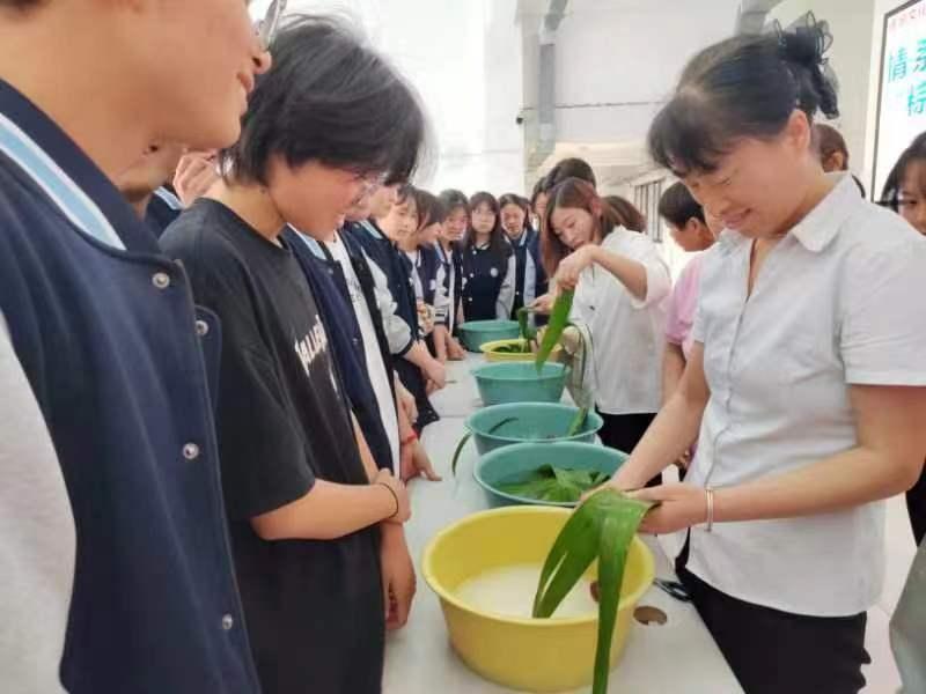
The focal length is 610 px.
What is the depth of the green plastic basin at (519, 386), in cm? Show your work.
Edge pixels: (476, 384), (566, 379)
Physical size ≈ 24.1 cm
Size in pixels = sqrt((566 - 476)^2 + (384 - 379)^2) = 90 px
Depth = focal length * physical size / size in pixels = 610 * 24.1 / 90 = 163.3 cm
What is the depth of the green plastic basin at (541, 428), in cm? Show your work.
Edge pixels: (466, 432), (599, 416)
Physical size ≈ 30.7 cm
Size in pixels = sqrt((599 - 466)^2 + (432 - 416)^2) = 134 px
Depth = focal length * physical size / size in pixels = 610 * 30.7 / 134 = 139.8 cm
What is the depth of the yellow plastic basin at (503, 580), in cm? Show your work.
Edge pixels: (423, 576), (654, 576)
Physical size ≈ 25.5 cm
Size in pixels = 654 - 423 = 231 px
Depth = focal length * physical size / size in pixels = 610 * 25.5 / 231 = 67.3 cm
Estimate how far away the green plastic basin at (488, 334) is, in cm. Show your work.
Edge pixels: (459, 337), (520, 331)
Physical size ≈ 28.4 cm
Size in pixels = sqrt((520 - 459)^2 + (337 - 331)^2) = 61 px
Depth = focal length * physical size / size in pixels = 610 * 28.4 / 61 = 284.0 cm
